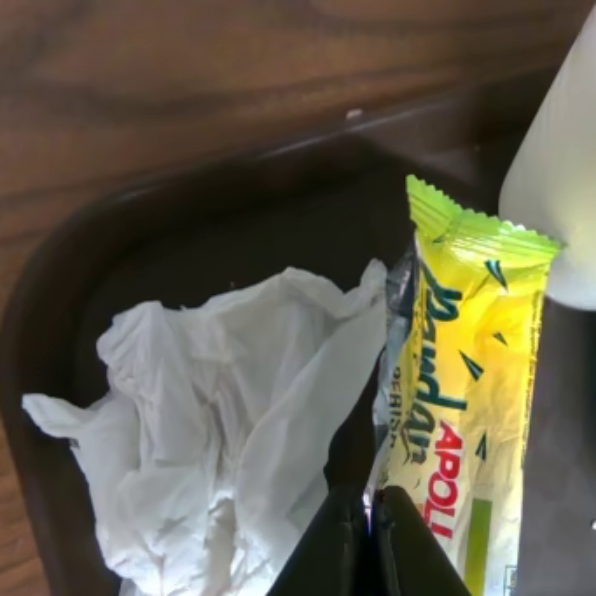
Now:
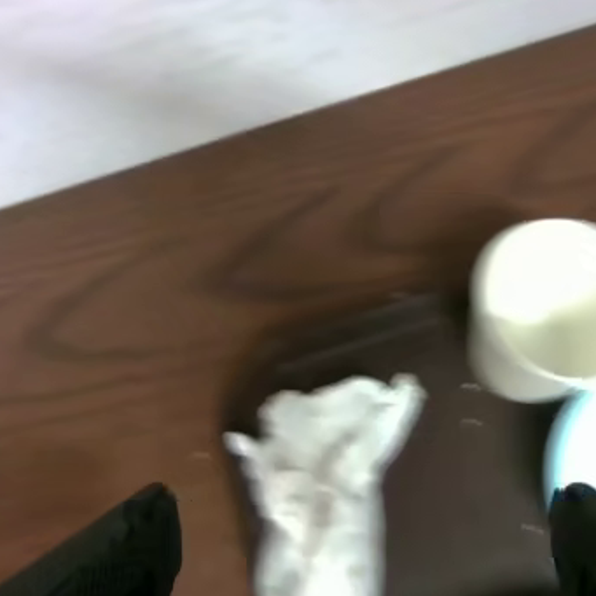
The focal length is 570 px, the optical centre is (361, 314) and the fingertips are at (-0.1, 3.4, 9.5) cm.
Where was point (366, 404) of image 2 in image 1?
[305, 322]
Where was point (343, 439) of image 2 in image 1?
[256, 394]
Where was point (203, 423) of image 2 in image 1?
out of view
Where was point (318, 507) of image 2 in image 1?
[213, 537]
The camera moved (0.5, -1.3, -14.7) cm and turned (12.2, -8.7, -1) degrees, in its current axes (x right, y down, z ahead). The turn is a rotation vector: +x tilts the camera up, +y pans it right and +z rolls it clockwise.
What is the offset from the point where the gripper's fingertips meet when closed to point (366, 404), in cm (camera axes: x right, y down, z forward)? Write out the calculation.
In image 1: (305, 322)
Lens distortion: small
With the camera's turn undone = (305, 322) rotated by (-12.2, 8.7, 1) degrees = (391, 445)
Shift in y = 445 - 404 = 41 px
Pixels from centre = 445 - 314 = 131 px
Depth = (focal length * move down - pixels from centre * move ahead) / shift = (570 * (-1.3) - 131 * (-14.7)) / 41 = (-741 - (-1925.7)) / 41 = 1184.7 / 41 = 28.9 cm
Right of the camera = (x - centre x) * depth / focal length = (366 - 361) * 28.9 / 570 = 0.3 cm
Down from the camera = (y - centre y) * depth / focal length = (404 - 314) * 28.9 / 570 = 4.6 cm
From the fingertips = (right, down, depth) - fingertips = (0.3, 4.6, 28.9) - (-0.1, 3.4, 9.5) = (0.4, 1.2, 19.4) cm
Is that point where the fingertips would close? no
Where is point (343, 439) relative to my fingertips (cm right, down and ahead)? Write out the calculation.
In image 1: (256, 394)
Lens distortion: small
With the camera's turn undone = (256, 394) rotated by (-12.2, 8.7, 1) degrees = (338, 520)
Shift in y = 520 - 439 = 81 px
Pixels from centre = 520 - 314 = 206 px
Depth = (focal length * move down - pixels from centre * move ahead) / shift = (570 * (-1.3) - 206 * (-14.7)) / 81 = (-741 - (-3028.2)) / 81 = 2287.2 / 81 = 28.2 cm
Right of the camera = (x - centre x) * depth / focal length = (343 - 361) * 28.2 / 570 = -0.9 cm
Down from the camera = (y - centre y) * depth / focal length = (439 - 314) * 28.2 / 570 = 6.2 cm
From the fingertips = (right, down, depth) - fingertips = (-0.9, 6.2, 28.2) - (-0.1, 3.4, 9.5) = (-0.8, 2.8, 18.7) cm
Is that point where the fingertips would close? no
